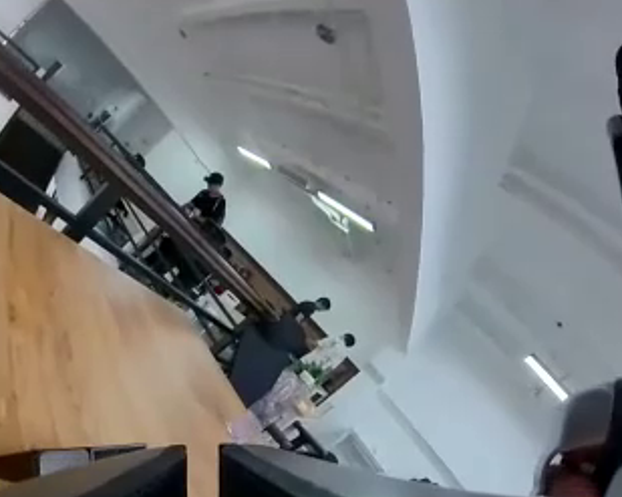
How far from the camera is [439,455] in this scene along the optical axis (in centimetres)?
367.1

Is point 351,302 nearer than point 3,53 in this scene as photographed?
No

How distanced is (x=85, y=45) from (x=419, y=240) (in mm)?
6061

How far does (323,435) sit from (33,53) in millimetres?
7858

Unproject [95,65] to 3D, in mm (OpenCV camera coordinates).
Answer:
(-3578, -3571, 4329)

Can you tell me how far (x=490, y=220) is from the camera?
324.3 cm

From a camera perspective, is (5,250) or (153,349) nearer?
(5,250)

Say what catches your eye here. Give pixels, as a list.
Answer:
- telephone [55, 463]

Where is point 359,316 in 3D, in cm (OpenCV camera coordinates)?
(79.1, 106.5, 492.4)

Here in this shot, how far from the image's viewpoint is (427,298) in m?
3.262

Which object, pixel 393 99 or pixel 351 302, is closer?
pixel 393 99

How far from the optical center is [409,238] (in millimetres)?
2299

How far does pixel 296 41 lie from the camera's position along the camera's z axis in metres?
3.431

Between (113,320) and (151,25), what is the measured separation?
21.018ft

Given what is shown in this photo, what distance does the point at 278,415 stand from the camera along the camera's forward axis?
0.629m

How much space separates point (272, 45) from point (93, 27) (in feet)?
10.450

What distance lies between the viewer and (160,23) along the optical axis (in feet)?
14.983

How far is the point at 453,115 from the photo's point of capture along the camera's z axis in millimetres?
1669
